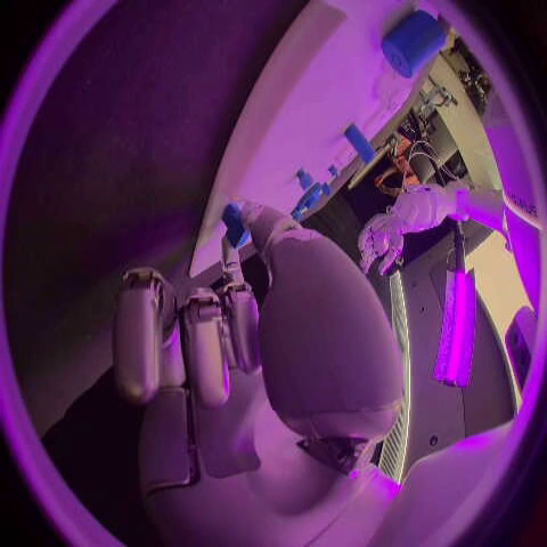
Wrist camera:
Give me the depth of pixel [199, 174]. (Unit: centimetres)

About 8.0 centimetres.

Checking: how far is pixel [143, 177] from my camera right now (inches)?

It's 2.0 inches away.

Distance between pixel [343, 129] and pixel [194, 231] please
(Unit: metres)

Just about 0.163 metres.

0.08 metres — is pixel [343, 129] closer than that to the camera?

No.

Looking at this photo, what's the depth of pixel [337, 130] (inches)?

Roughly 4.4 inches.

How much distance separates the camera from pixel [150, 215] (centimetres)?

7.1 centimetres.

